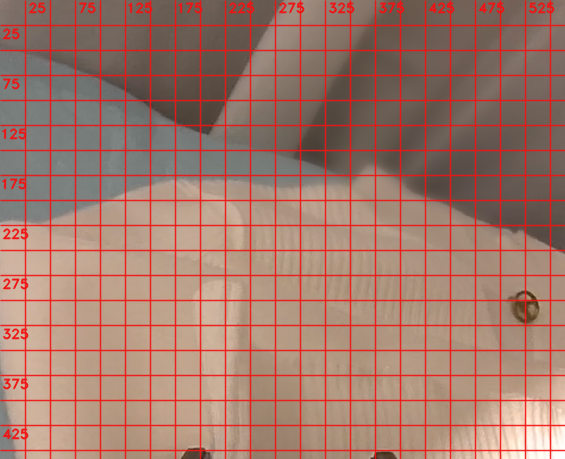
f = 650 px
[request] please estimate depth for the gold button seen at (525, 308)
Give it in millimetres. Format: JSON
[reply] {"result_mm": 291}
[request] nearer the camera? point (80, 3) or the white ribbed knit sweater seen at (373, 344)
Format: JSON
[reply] {"result": "white ribbed knit sweater seen at (373, 344)"}
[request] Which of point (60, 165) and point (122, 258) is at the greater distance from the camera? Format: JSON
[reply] {"result": "point (60, 165)"}
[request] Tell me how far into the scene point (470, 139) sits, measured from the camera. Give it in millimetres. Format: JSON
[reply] {"result_mm": 427}
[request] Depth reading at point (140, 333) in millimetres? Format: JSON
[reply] {"result_mm": 175}
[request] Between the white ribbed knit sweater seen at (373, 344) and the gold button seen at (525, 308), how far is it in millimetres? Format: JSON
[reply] {"result_mm": 115}
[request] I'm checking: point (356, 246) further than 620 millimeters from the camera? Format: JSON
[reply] {"result": false}
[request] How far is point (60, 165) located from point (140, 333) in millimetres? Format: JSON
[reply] {"result_mm": 111}
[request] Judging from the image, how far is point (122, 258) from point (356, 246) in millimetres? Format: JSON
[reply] {"result_mm": 102}
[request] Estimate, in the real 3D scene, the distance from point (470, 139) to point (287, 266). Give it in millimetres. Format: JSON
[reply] {"result_mm": 250}
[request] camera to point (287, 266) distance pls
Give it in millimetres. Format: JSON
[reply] {"result_mm": 225}
